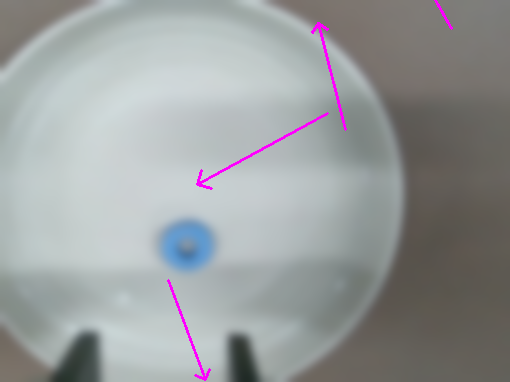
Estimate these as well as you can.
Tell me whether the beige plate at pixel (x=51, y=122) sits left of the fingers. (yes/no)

yes

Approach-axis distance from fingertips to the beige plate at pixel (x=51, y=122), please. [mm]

52mm

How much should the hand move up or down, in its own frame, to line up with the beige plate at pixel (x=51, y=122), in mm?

up 87mm

